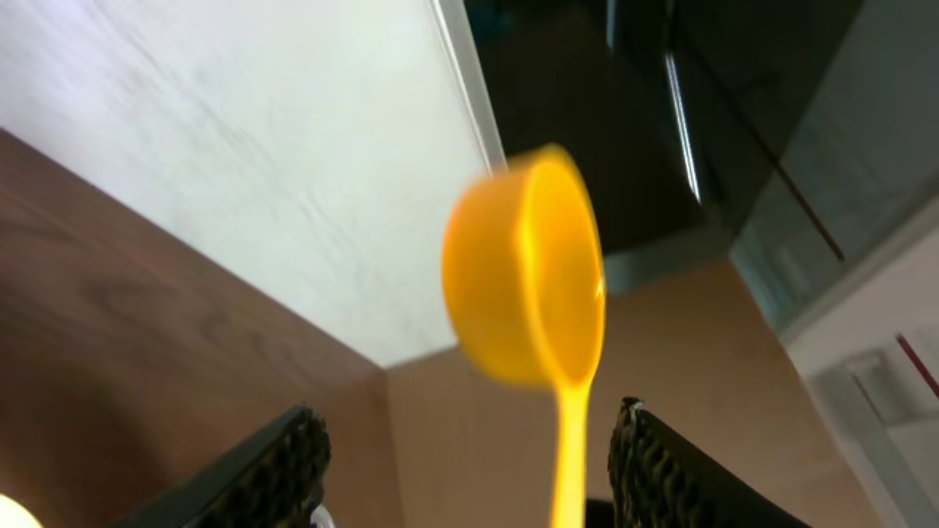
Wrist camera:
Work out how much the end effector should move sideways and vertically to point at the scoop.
0.015 meters to the right, 0.003 meters up
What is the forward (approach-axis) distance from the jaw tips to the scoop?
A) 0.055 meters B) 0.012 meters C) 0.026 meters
C
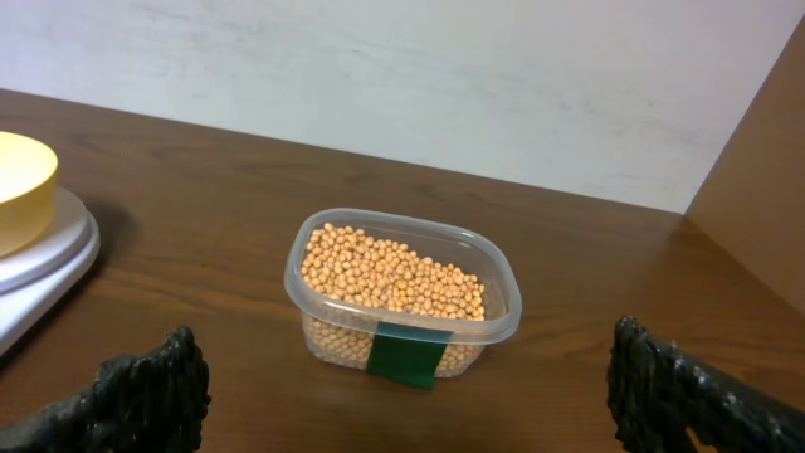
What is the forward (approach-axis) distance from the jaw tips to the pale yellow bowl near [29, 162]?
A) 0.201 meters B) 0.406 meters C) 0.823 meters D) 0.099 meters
A
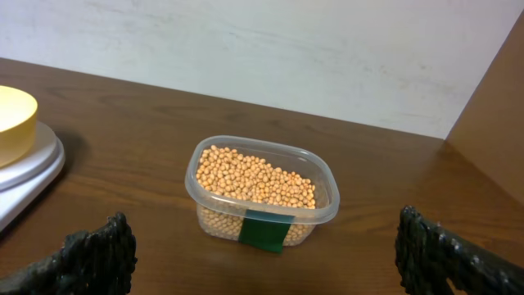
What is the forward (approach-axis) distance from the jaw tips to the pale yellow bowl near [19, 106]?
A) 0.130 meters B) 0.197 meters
B
